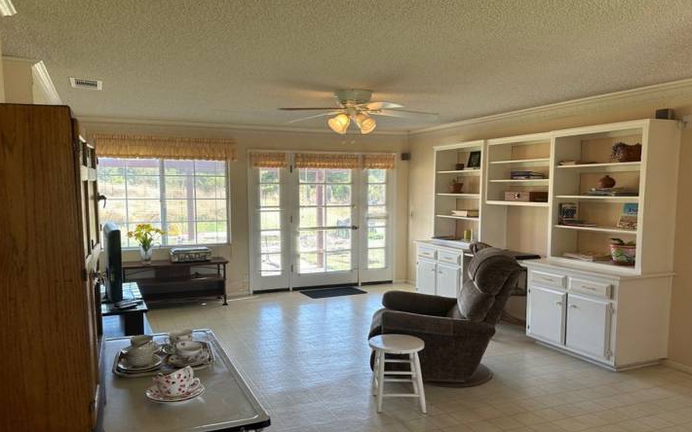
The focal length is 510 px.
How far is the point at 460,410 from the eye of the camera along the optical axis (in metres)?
3.35

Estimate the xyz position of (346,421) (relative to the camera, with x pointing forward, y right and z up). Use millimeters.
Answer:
(3155, 2, -1291)

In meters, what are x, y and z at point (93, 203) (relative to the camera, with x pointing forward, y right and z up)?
(1.86, -0.94, 0.05)

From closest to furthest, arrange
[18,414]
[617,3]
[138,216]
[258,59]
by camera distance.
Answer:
[18,414] → [617,3] → [258,59] → [138,216]

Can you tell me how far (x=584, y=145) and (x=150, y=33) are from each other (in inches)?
158

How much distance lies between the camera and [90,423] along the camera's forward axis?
56.5 inches

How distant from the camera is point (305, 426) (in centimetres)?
308

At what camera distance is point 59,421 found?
55.6 inches

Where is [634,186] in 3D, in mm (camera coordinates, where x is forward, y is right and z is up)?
(4448, 2483, 254)

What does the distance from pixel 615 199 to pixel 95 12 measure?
4149 mm

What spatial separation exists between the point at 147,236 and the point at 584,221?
188 inches

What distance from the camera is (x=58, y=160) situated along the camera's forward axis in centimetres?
136

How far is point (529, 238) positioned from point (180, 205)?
4228 mm

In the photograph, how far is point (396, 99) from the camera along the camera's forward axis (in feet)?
15.3

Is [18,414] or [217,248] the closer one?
[18,414]

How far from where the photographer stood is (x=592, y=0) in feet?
7.47

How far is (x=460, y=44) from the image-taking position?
2930 mm

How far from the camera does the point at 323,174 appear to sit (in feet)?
23.7

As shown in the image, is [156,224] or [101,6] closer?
[101,6]

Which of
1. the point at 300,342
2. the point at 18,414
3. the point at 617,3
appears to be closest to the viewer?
the point at 18,414

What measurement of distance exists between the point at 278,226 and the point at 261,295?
970 millimetres

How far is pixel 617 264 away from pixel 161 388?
394 cm
